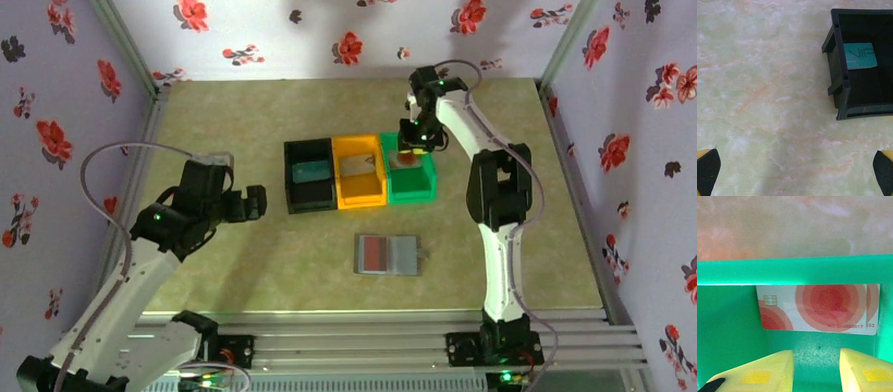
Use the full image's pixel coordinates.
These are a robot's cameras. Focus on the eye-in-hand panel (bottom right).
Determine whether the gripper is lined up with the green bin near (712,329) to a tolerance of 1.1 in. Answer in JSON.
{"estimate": false}
